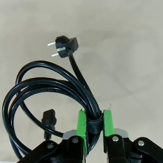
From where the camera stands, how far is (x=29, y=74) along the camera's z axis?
0.325 meters

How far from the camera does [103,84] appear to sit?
32.1 cm

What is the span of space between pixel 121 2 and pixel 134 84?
0.548 feet

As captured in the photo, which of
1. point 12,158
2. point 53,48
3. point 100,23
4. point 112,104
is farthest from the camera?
point 12,158

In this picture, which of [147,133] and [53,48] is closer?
[53,48]

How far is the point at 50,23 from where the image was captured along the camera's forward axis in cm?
29.6

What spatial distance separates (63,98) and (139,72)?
16.8 centimetres

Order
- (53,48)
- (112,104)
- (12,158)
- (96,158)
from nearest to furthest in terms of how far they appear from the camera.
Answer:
1. (53,48)
2. (112,104)
3. (96,158)
4. (12,158)

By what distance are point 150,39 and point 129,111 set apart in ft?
0.526

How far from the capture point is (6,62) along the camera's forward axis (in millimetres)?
325

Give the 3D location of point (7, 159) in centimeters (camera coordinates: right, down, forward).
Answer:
(-23.2, 23.6, 41.2)

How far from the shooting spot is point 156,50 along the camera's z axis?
0.292 metres

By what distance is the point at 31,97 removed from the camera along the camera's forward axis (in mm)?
343

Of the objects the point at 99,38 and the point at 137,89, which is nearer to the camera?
the point at 99,38

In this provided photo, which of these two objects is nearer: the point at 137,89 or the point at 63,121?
the point at 137,89

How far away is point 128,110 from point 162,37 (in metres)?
0.172

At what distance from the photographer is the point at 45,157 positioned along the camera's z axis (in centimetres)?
9.2

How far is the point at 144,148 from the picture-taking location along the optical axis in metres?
0.091

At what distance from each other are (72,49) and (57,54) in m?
0.074

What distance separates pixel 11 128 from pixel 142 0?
303 mm

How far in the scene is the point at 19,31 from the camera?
0.304 meters

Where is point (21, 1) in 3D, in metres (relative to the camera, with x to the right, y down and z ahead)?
(-0.127, -0.164, 0.286)

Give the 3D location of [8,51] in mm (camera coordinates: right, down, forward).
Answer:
(-158, -65, 317)
